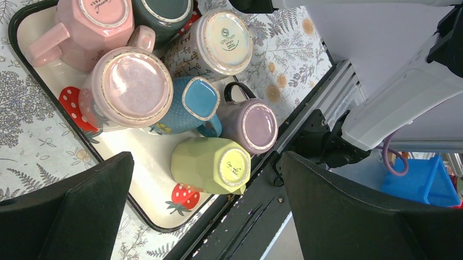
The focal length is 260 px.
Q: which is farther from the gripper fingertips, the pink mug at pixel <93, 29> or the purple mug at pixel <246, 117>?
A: purple mug
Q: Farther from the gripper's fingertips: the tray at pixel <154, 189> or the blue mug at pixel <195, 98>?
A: tray
